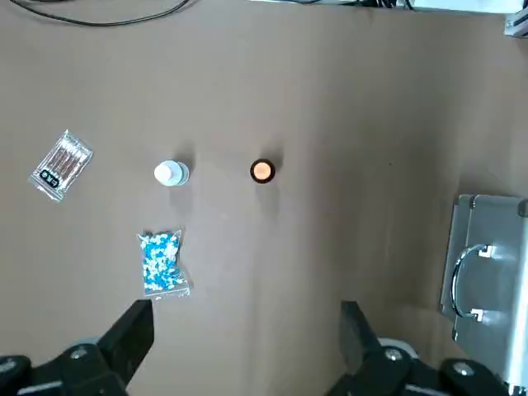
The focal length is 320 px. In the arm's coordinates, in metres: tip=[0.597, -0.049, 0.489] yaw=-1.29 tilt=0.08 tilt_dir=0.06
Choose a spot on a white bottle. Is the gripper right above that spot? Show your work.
White bottle: at (171, 173)
Going straight down, the gripper lands at: (261, 215)
Offset right in the picture: about -0.154 m
Offset up in the picture: about 0.081 m
Picture right, in the arm's axes = (cos(yaw), sin(yaw)) = (cos(-1.29), sin(-1.29)) = (0.277, -0.961)
Picture up, in the arm's axes = (-sin(yaw), cos(yaw)) = (0.961, 0.277)
Move = offset right * picture right + offset up * picture up = -0.154 * (0.277, -0.961) + 0.081 * (0.961, 0.277) = (0.035, 0.170) m
Target = tip + move = (0.597, -0.049) + (0.035, 0.170) = (0.632, 0.121) m
Length of the move = sqrt(0.035^2 + 0.170^2) = 0.174 m
Lined up (within 0.02 m)? 0.174 >= 0.02, so no
